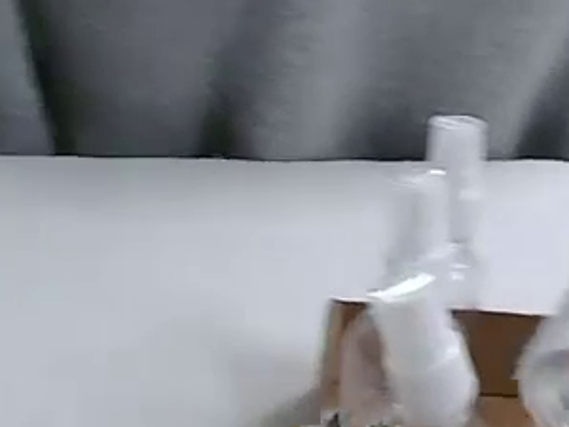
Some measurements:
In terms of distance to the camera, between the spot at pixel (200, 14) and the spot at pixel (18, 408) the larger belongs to the spot at pixel (200, 14).
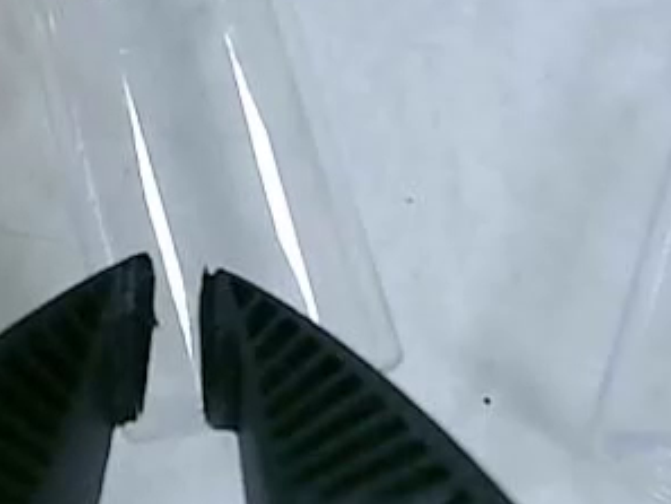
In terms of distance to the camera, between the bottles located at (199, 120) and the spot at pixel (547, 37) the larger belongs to the spot at pixel (547, 37).
